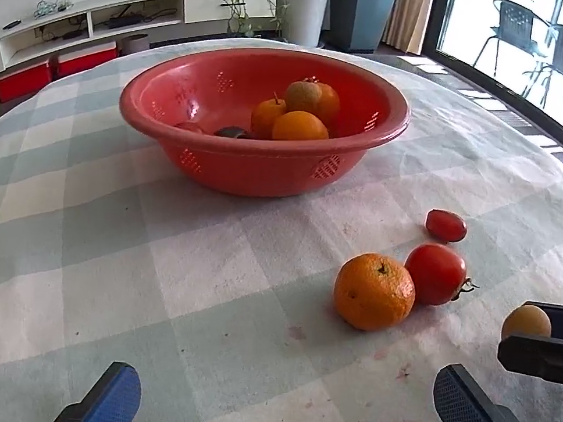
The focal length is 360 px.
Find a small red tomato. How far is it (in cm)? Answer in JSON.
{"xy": [444, 224], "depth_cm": 21.0}
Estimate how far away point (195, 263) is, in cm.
18.8
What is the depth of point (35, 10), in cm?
122.9
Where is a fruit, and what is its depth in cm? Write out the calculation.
Location: (373, 292)
Endpoints: (374, 253), (374, 330)
Apparent span = 330 - 253 = 77 px
True span ~ 3.5 cm
Distance from the camera = focal length * true span / apparent span = 360 * 3.5 / 77 = 16.4 cm
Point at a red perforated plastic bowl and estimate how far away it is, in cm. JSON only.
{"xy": [214, 90], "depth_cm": 28.2}
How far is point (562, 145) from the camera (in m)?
1.559
